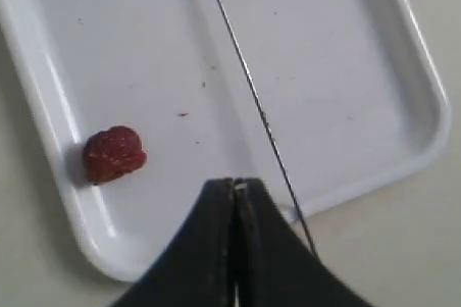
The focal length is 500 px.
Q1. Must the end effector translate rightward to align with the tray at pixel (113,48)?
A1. no

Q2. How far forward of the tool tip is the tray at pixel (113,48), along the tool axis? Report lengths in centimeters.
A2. 14.2

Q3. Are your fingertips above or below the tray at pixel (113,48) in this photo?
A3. below

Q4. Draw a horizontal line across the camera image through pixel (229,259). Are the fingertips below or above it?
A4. above

